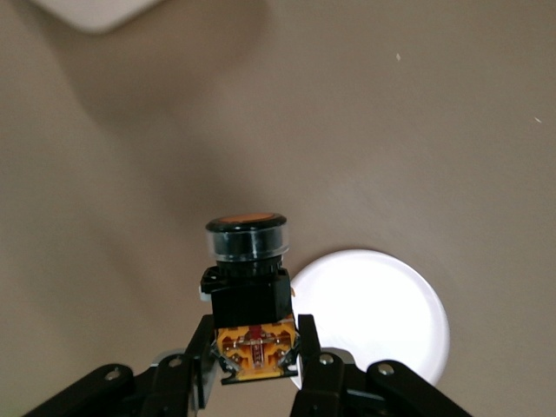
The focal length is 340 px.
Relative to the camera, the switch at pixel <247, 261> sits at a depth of 5.5 inches.
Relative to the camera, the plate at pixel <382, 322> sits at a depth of 14.9 inches.
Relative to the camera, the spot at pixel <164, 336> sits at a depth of 15.8 inches.
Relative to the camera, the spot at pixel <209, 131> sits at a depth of 15.5 inches.
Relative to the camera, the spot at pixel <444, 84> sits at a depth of 14.7 inches.
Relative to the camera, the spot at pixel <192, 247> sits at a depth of 15.6 inches.
